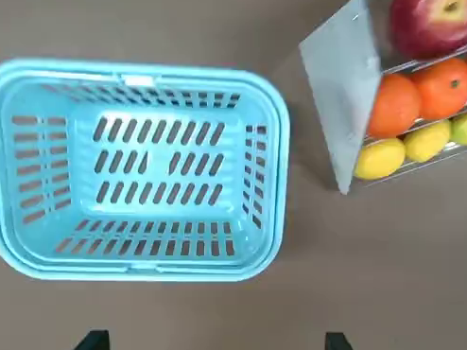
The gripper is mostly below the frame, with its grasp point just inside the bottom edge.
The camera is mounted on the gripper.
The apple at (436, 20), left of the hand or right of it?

That's right.

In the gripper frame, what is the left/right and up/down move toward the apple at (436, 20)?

Move 173 millimeters to the right and 199 millimeters up.

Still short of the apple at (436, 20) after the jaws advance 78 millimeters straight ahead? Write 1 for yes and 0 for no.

1

